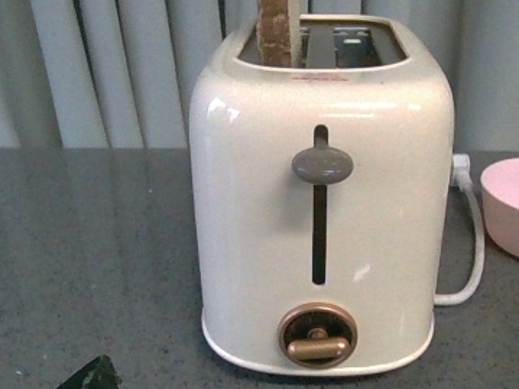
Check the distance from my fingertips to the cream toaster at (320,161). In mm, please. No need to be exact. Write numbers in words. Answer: one hundred thirty-five millimetres
